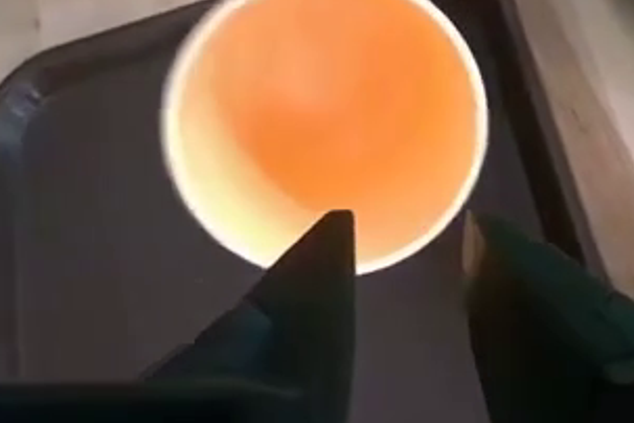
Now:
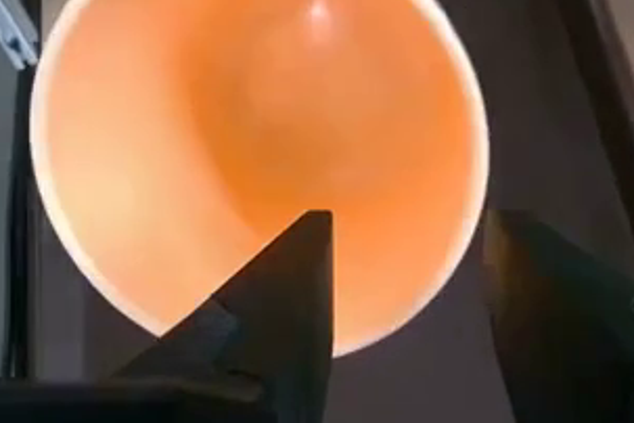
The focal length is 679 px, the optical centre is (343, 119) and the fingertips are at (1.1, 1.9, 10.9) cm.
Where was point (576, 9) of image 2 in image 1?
[496, 24]
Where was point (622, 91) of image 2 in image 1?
[533, 96]
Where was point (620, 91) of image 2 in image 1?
[532, 97]
